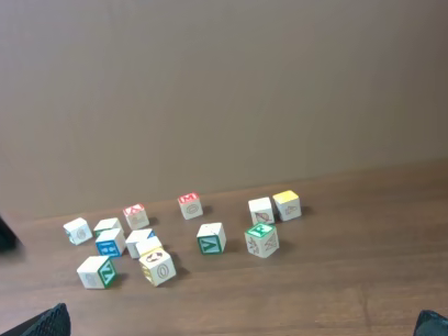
The pale cube at (157, 265) lies at a distance from the green-faced cube at (99, 271) of about 7.9 cm.
Side to side, the width of the green-faced cube at (99, 271) is about 4.2 cm.
